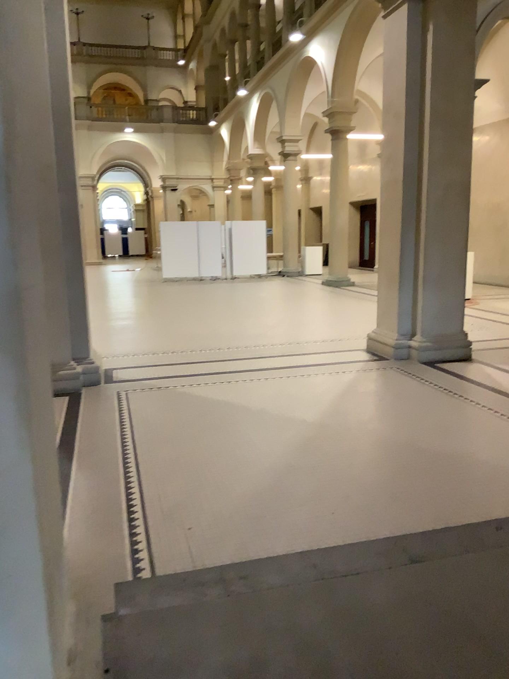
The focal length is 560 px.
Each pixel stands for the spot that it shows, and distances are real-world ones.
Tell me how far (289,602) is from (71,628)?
0.93 m

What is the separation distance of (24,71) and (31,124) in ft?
0.35

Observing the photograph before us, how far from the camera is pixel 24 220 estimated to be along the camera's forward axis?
1.26m

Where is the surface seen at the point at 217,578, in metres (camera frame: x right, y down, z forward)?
(-0.16, 1.09, 2.48)

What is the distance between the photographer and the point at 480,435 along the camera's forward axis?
417cm

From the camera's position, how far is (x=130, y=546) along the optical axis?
2744 mm

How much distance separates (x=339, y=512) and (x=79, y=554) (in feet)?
4.40

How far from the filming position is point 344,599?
2.33m

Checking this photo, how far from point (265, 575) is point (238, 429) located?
1.88 m

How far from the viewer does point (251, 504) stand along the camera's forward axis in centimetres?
313

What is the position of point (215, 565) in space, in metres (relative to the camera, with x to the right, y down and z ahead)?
(-0.18, 1.07, 2.58)

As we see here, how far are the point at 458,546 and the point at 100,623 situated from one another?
1.67 metres

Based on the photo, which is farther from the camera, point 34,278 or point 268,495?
point 268,495

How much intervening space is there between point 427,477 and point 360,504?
0.57 m

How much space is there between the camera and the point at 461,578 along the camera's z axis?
2465 millimetres

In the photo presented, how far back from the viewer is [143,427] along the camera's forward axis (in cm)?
446

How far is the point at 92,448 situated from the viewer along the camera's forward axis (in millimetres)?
4016

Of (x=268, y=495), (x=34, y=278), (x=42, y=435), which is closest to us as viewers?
(x=34, y=278)

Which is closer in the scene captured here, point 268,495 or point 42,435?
point 42,435

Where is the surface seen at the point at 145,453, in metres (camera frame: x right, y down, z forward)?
(-0.74, 0.84, 3.88)

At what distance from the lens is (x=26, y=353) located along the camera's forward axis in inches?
50.6

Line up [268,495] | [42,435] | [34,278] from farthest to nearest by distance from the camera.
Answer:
[268,495] → [42,435] → [34,278]
